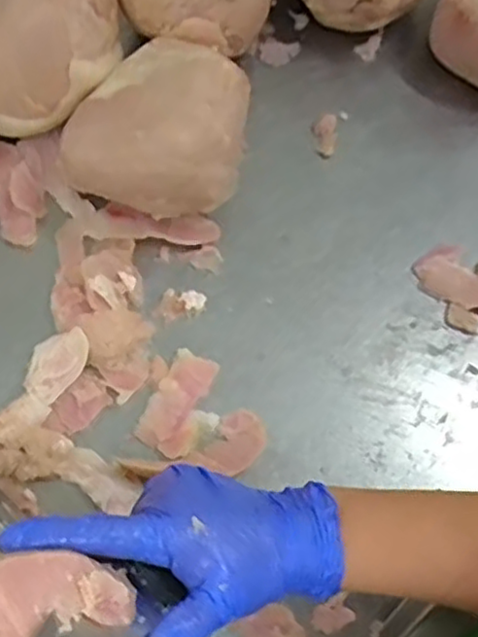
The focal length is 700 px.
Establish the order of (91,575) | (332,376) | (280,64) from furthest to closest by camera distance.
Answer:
(280,64) > (332,376) > (91,575)

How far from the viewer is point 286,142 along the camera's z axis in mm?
647

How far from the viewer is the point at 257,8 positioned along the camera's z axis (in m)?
0.601

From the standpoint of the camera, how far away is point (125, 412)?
0.531 m

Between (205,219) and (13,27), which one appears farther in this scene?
(205,219)

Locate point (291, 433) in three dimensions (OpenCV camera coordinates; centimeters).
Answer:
(4.0, 8.8, 53.7)

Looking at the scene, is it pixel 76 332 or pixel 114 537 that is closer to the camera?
pixel 114 537

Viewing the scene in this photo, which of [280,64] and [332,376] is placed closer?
[332,376]

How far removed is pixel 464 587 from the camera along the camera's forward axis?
0.364 metres

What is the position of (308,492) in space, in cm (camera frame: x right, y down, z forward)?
(4.0, 9.9, 39.5)

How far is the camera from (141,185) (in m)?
0.521

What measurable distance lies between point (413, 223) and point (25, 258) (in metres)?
0.323

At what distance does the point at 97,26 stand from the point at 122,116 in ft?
0.324

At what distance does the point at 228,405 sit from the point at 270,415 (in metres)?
0.033

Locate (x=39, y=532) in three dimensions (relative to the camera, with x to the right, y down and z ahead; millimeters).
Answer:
(-92, 99, 310)

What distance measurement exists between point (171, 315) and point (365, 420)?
6.78 inches

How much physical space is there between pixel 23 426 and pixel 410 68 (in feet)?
1.554

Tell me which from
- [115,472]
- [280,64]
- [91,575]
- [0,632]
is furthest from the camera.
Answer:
[280,64]

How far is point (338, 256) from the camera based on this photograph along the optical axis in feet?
1.982

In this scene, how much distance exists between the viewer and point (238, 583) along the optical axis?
13.04 inches

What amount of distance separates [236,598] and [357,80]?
0.496m

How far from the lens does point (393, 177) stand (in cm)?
63.2

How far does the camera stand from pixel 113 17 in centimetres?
58.1
